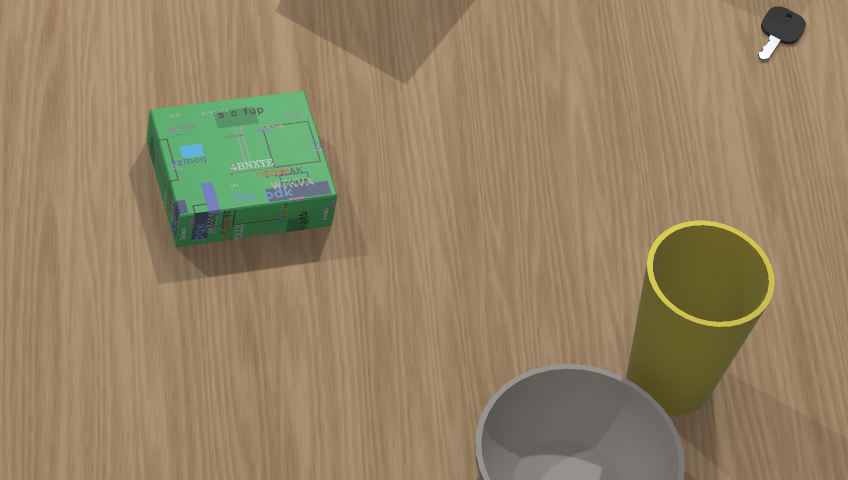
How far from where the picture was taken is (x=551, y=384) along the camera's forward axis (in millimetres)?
1481

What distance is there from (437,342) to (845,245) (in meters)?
0.249

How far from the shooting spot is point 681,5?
66.55 inches

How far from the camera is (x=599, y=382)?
1482 mm

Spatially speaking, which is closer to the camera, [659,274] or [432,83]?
[659,274]

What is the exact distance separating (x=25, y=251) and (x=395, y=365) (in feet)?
0.679

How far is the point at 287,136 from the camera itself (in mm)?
1551

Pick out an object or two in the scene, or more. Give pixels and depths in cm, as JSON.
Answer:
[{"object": "cup", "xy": [704, 289], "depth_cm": 150.2}]

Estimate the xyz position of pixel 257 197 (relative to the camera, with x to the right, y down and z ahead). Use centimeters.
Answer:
(-8.9, -2.3, 152.4)

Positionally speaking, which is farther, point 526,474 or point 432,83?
point 432,83

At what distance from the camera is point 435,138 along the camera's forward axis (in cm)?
160.3

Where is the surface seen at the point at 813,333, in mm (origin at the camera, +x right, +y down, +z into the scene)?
(214, 51, 1561)

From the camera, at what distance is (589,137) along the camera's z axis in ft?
5.315

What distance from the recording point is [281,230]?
154.6 centimetres

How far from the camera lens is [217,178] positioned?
1.528 m

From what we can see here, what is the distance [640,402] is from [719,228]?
3.91 inches

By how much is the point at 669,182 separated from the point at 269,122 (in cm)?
23.2
